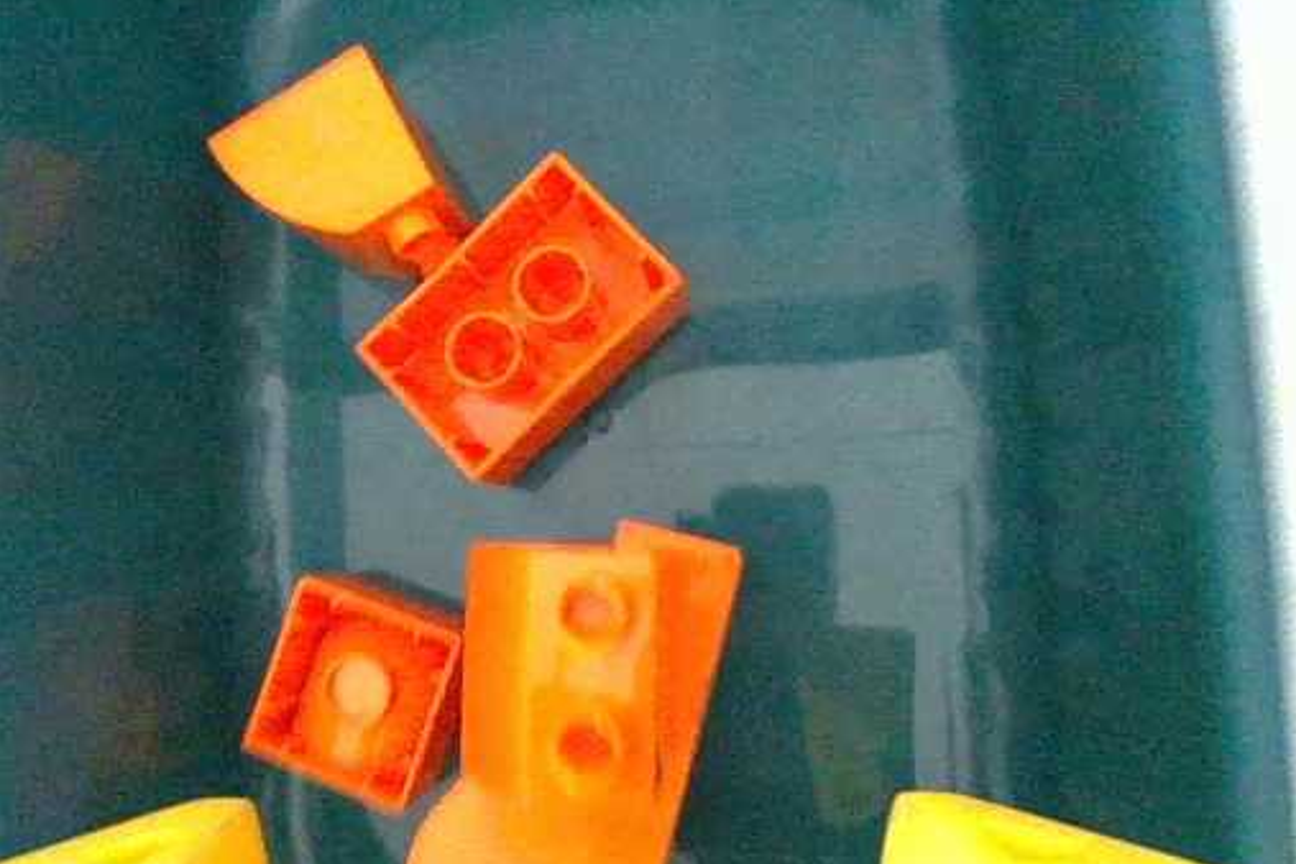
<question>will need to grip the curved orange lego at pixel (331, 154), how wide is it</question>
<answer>2.5 cm.</answer>
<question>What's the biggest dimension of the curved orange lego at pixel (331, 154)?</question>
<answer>3.6 cm.</answer>
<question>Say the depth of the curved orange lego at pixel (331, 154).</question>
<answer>16.7 cm.</answer>
